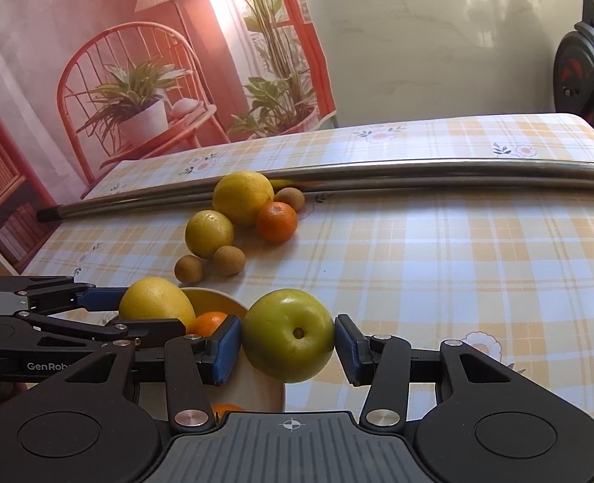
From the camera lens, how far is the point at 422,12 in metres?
0.956

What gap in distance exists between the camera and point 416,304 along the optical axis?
21.3 centimetres

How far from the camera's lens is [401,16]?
994 millimetres

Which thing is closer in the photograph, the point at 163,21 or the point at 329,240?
the point at 329,240

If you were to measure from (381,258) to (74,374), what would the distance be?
0.744 feet

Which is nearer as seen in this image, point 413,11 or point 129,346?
point 129,346

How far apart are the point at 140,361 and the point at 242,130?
99.2 cm

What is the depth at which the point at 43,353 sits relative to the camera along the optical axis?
0.112 meters

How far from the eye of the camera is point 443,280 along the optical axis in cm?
22.0

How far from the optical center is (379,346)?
0.320 ft

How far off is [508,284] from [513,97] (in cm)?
133.0

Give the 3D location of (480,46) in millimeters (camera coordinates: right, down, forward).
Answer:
(734, -779, 972)

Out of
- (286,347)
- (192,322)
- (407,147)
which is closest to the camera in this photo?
(286,347)

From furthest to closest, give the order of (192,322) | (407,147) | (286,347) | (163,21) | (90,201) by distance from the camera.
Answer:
(163,21) → (90,201) → (407,147) → (192,322) → (286,347)

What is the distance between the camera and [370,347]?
0.332 feet

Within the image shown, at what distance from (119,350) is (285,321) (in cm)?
6.7

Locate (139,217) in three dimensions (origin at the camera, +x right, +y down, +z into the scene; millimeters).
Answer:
(-223, -34, 421)

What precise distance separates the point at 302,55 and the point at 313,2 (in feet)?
0.811

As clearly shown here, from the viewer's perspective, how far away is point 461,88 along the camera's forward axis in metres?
1.127

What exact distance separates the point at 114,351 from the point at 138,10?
892 millimetres

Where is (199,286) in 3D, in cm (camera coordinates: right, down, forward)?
(-9.0, 4.1, 28.9)

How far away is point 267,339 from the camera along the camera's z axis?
0.126 metres

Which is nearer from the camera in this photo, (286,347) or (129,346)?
(129,346)
